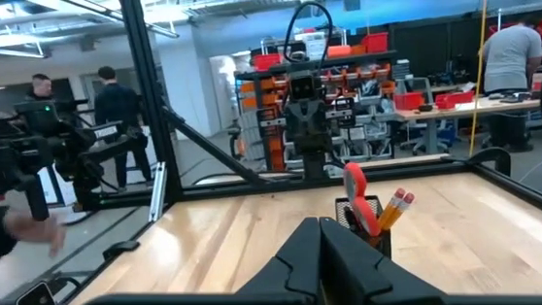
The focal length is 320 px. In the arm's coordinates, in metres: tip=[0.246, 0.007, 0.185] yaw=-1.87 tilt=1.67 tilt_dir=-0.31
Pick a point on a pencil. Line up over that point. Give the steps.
Pencil: pixel (399, 193)
Spot straight below the gripper: below the image
Offset right in the image ~ 0.079 m
Offset up in the image ~ 0.151 m
Image right, in the arm's axes = (cos(yaw), sin(yaw)) = (cos(-1.87), sin(-1.87)) = (-0.295, -0.956)
Image up, in the arm's axes = (-sin(yaw), cos(yaw)) = (0.956, -0.295)
Move = offset right * image right + offset up * image up = 0.079 * (-0.295, -0.956) + 0.151 * (0.956, -0.295) = (0.121, -0.120) m
New position = tip + move = (0.246, 0.007) + (0.121, -0.120) = (0.367, -0.113) m
Length of the move = sqrt(0.121**2 + (-0.120)**2) = 0.170 m
Lined up before moving (within 0.02 m)? 0.170 >= 0.02, so no
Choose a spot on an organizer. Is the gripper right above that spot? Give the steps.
Organizer: pixel (385, 242)
Spot straight below the gripper: below the image
Offset right in the image ~ 0.071 m
Offset up in the image ~ 0.179 m
Image right, in the arm's axes = (cos(yaw), sin(yaw)) = (cos(-1.87), sin(-1.87)) = (-0.295, -0.956)
Image up, in the arm's axes = (-sin(yaw), cos(yaw)) = (0.956, -0.295)
Move = offset right * image right + offset up * image up = 0.071 * (-0.295, -0.956) + 0.179 * (0.956, -0.295) = (0.150, -0.121) m
New position = tip + move = (0.246, 0.007) + (0.150, -0.121) = (0.396, -0.114) m
Length of the move = sqrt(0.150**2 + (-0.121)**2) = 0.193 m
Lined up (within 0.02 m)? 0.193 >= 0.02, so no
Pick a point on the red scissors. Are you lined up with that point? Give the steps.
Red scissors: pixel (355, 179)
Spot straight below the gripper: below the image
Offset right in the image ~ 0.046 m
Offset up in the image ~ 0.173 m
Image right, in the arm's axes = (cos(yaw), sin(yaw)) = (cos(-1.87), sin(-1.87)) = (-0.295, -0.956)
Image up, in the arm's axes = (-sin(yaw), cos(yaw)) = (0.956, -0.295)
Move = offset right * image right + offset up * image up = 0.046 * (-0.295, -0.956) + 0.173 * (0.956, -0.295) = (0.152, -0.095) m
New position = tip + move = (0.246, 0.007) + (0.152, -0.095) = (0.398, -0.088) m
Length of the move = sqrt(0.152**2 + (-0.095)**2) = 0.179 m
Lined up (within 0.02 m)? 0.179 >= 0.02, so no
